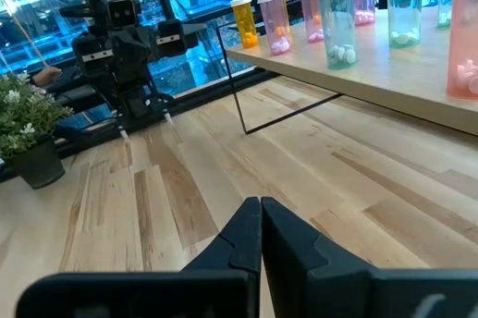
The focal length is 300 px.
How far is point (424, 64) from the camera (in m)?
0.193
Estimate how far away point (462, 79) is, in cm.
14.1
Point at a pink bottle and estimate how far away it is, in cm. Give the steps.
Location: (277, 19)
Endpoints: (264, 25), (287, 20)
Size in pixels = sqrt((287 - 264)^2 + (25 - 20)^2) = 24 px
Physical size ≈ 2.4 cm
Distance = focal length * physical size / size in pixels = 300 * 2.4 / 24 = 30.0 cm
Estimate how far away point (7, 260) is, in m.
0.388
